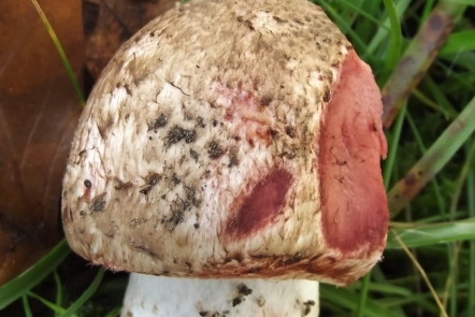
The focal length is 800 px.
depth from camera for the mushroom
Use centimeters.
13.1

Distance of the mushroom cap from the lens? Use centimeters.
13.2

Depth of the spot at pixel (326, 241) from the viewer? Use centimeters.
13.5

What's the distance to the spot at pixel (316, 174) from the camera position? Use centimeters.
13.5

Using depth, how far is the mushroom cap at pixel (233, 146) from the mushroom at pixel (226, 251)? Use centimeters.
1.7

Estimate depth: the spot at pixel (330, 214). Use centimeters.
13.6

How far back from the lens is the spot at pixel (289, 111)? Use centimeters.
13.4

